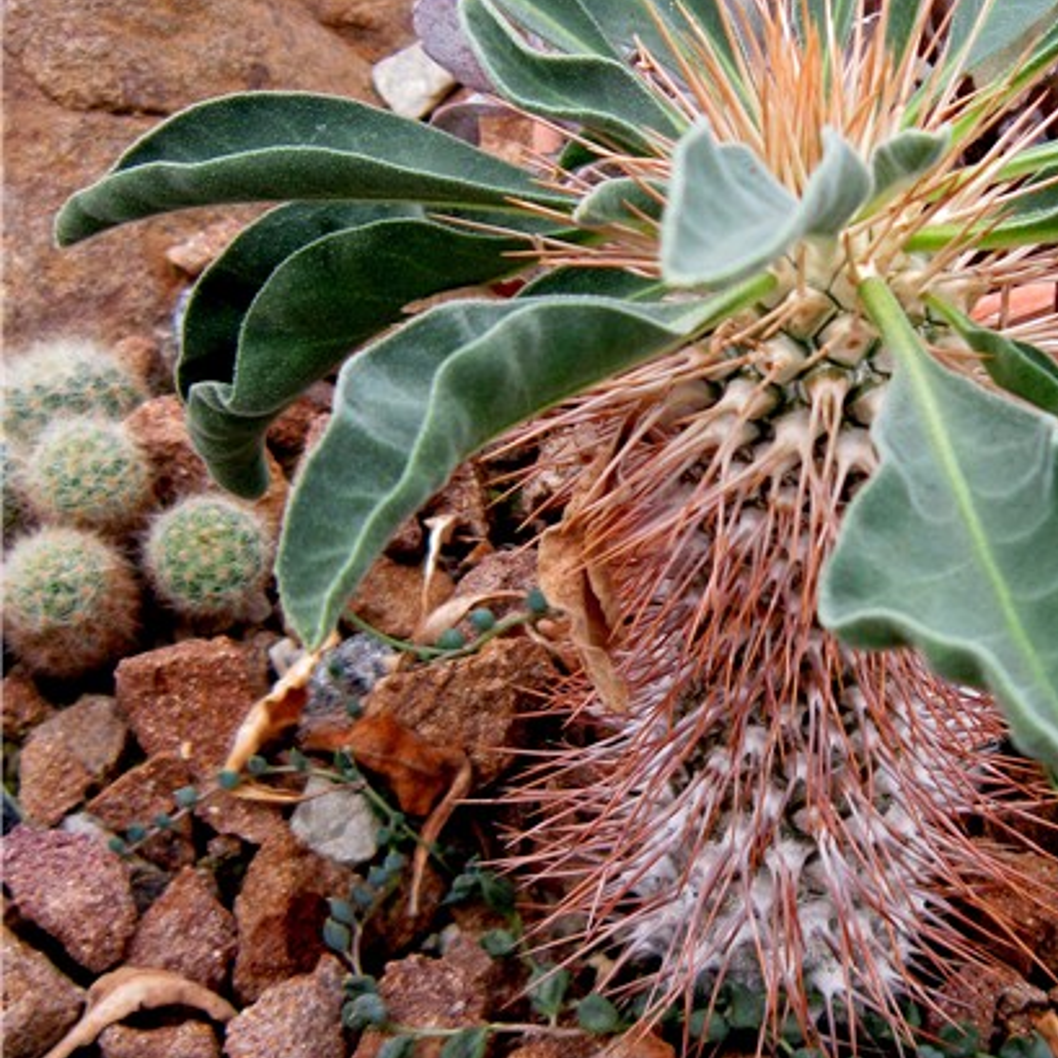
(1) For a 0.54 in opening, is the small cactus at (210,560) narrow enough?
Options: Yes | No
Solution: No
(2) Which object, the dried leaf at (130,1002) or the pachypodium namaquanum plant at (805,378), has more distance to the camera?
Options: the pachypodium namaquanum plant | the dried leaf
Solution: the dried leaf
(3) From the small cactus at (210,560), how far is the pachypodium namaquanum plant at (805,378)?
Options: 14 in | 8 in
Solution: 8 in
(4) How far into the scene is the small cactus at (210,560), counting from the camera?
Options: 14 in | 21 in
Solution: 21 in
